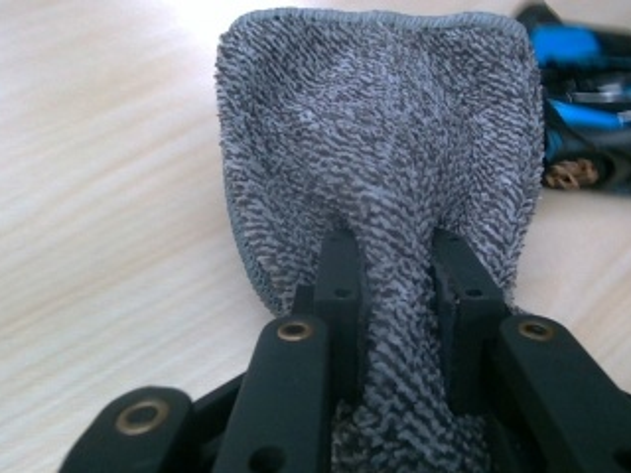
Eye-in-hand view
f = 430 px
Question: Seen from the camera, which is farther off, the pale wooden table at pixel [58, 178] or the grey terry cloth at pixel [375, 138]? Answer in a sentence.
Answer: Checking the pale wooden table at pixel [58, 178] against the grey terry cloth at pixel [375, 138], the farther from the camera turns out to be the pale wooden table.

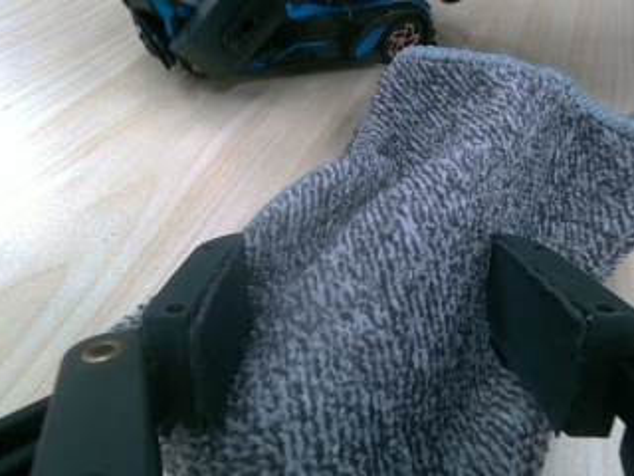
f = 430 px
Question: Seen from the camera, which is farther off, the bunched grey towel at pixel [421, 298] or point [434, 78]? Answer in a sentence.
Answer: Checking the bunched grey towel at pixel [421, 298] against point [434, 78], the farther from the camera turns out to be point [434, 78].

